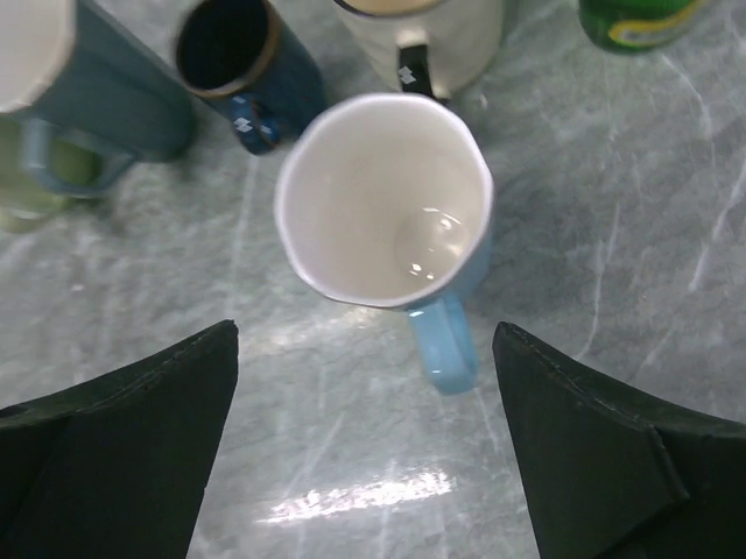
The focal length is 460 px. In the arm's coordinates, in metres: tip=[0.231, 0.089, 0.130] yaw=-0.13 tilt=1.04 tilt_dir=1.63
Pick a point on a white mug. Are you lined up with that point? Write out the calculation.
White mug: at (428, 47)
Where the gripper would land if lowered vertically: (441, 335)
Offset right in the picture ~ 0.011 m (measured in the arm's xy plane; from this camera angle, the point appears left of the landing spot)
Offset up in the picture ~ 0.134 m
Picture right, in the arm's axes = (cos(yaw), sin(yaw)) = (cos(-0.13), sin(-0.13)) = (0.992, -0.130)
Picture up, in the arm's axes = (-sin(yaw), cos(yaw)) = (0.130, 0.992)
Move = offset right * picture right + offset up * picture up = 0.011 * (0.992, -0.130) + 0.134 * (0.130, 0.992) = (0.028, 0.131) m
New position = tip + move = (0.231, 0.089) + (0.028, 0.131) = (0.259, 0.220) m
Length of the move = sqrt(0.028**2 + 0.131**2) = 0.134 m
Lined up (within 0.02 m)? 0.134 >= 0.02, so no
